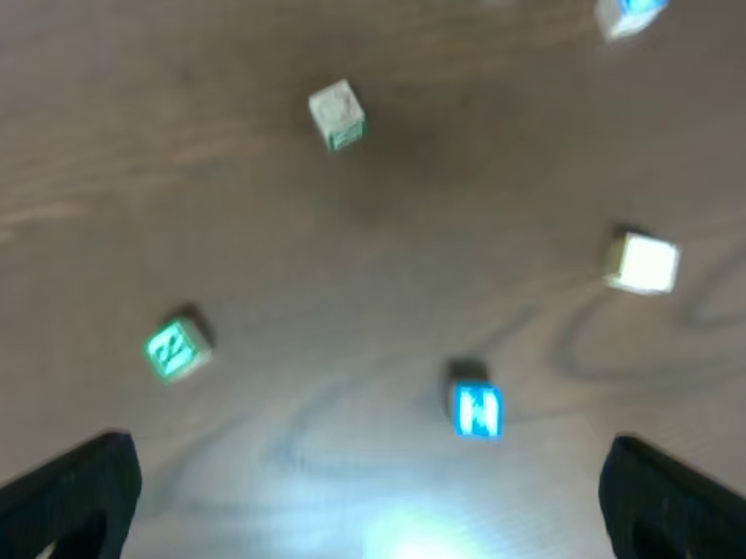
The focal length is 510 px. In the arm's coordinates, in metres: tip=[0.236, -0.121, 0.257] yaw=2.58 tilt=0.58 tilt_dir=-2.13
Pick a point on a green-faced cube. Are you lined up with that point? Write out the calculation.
Green-faced cube: at (336, 109)
Spot straight below the gripper: (364, 373)
Gap right in the picture ≈ -0.021 m
Gap up in the picture ≈ 0.182 m
Picture right, in the arm's axes = (cos(yaw), sin(yaw)) = (cos(2.58), sin(2.58)) = (-0.846, 0.533)
Picture up, in the arm's axes = (-sin(yaw), cos(yaw)) = (-0.533, -0.846)
Move = gap right · picture right + gap up · picture up = -0.021 · (-0.846, 0.533) + 0.182 · (-0.533, -0.846) = (-0.079, -0.165) m
Target = tip + move = (0.236, -0.121) + (-0.079, -0.165) = (0.157, -0.286) m
Distance to move = √((-0.079)² + (-0.165)²) = 0.183 m
Lined up (within 0.02 m)? 0.183 ≥ 0.02, so no
